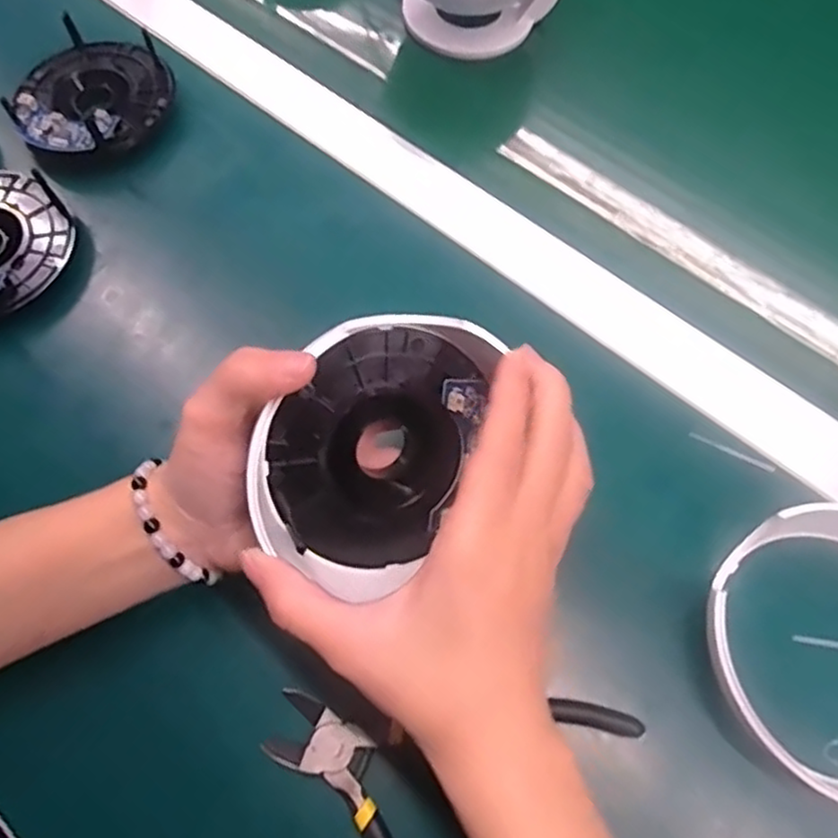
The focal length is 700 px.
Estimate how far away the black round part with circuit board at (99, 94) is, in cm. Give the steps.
Edges: (0, 100), (174, 100)
Actual span ≈ 11.2 cm
Apparent span = 174 - 0 = 174 px
Distance from the camera = focal length · actual span / apparent span = 700 · 11.2 / 174 = 45.1 cm
